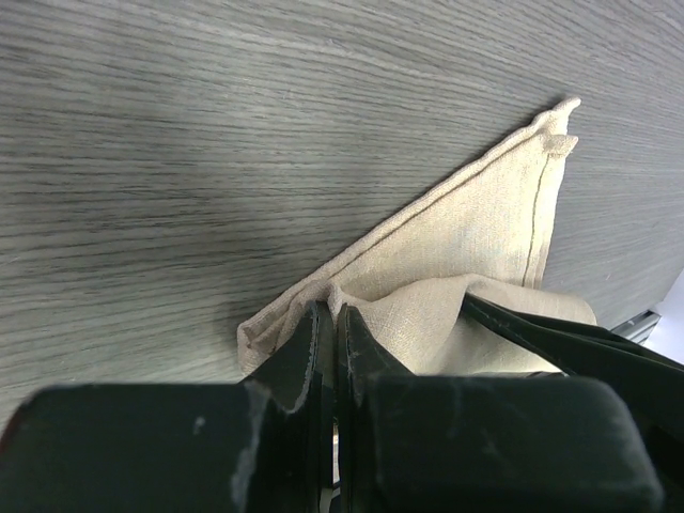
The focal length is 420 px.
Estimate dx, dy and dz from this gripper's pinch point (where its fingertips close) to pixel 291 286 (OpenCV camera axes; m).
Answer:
(-0.015, -0.008, 0.001)

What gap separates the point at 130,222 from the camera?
0.347 ft

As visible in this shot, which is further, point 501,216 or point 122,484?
point 501,216

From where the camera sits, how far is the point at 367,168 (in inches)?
5.73

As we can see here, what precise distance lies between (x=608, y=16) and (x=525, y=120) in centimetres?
6.3

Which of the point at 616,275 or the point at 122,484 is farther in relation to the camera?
the point at 616,275

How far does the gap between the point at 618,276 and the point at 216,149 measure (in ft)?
1.45

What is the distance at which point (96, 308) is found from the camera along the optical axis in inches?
4.35

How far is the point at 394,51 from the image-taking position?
0.13 meters

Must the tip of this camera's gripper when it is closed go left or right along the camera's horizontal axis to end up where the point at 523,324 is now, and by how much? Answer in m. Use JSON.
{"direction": "right", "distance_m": 0.081}

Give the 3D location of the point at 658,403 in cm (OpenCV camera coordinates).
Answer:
(10.5, 4.8, 13.7)

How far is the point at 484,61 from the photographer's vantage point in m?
0.16

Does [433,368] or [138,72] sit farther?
[433,368]

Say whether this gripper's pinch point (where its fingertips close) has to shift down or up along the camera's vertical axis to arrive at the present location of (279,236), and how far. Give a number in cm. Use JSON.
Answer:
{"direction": "up", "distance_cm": 2.5}

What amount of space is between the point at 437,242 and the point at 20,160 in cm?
15.0

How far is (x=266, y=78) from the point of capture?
4.32 inches

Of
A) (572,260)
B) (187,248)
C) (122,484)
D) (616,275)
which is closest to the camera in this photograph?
(122,484)

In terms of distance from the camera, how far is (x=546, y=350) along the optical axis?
0.17 m

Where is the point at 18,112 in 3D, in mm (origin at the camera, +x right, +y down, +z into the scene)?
(-64, -29, 82)

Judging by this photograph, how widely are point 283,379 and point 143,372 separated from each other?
73 mm

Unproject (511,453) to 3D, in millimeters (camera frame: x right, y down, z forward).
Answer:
(12, 14, 30)

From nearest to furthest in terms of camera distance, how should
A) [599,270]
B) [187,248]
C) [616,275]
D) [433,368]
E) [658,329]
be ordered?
[187,248]
[433,368]
[599,270]
[616,275]
[658,329]

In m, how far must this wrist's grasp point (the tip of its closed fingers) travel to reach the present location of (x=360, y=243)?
0.03

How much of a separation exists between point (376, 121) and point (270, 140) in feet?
0.13

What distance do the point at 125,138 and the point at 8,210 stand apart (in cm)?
2.9

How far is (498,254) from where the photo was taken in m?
0.22

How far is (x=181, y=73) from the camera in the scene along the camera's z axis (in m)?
0.10
